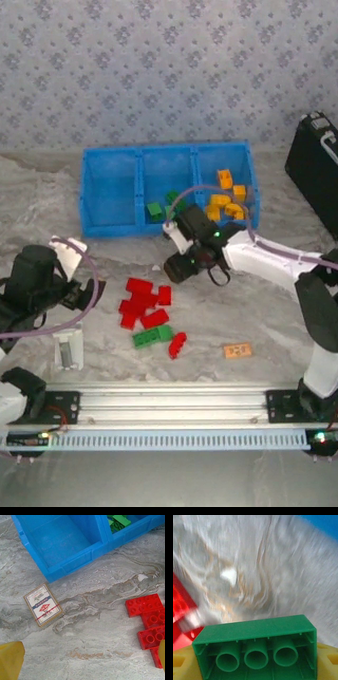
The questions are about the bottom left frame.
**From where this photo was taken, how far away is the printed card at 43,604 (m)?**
roughly 0.289 meters

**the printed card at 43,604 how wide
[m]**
roughly 0.058 meters

